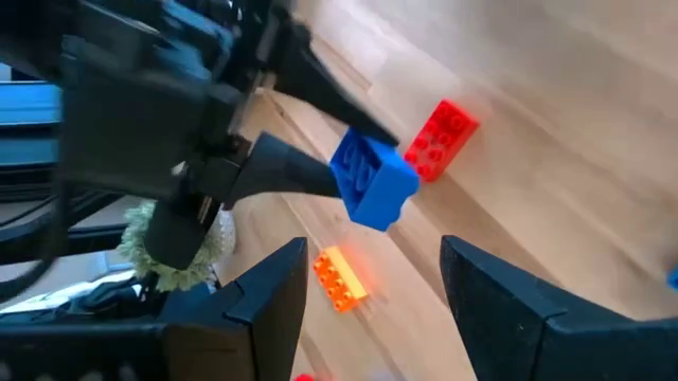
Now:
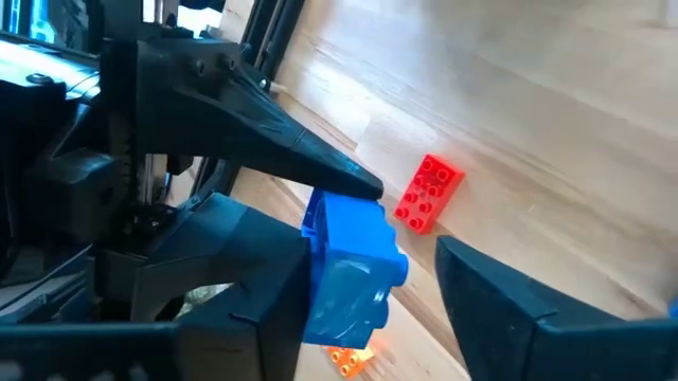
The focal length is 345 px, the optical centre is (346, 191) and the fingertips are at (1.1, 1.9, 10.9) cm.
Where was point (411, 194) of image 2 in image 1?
[422, 140]
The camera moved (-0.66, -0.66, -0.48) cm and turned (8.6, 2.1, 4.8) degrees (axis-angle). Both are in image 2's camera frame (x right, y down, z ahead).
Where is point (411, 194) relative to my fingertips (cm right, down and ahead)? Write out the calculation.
Same point in image 1: (422, 140)
Lens distortion: small
Corrected for the turn = (422, 140) rotated by (-8.6, -2.1, -4.8) degrees = (406, 187)
Disparity in y = 187 − 194 = -7 px, too small to triangulate
Depth ≈ 29.4 cm
Right of the camera = (x − centre x) × depth ÷ focal length = (411 − 346) × 29.4 ÷ 345 = 5.5 cm
Down from the camera = (y − centre y) × depth ÷ focal length = (194 − 191) × 29.4 ÷ 345 = 0.3 cm
Offset = (right, down, depth) − fingertips = (5.5, 0.3, 29.4) − (1.1, 1.9, 10.9) = (4.4, -1.6, 18.5) cm
Between the fingers? no
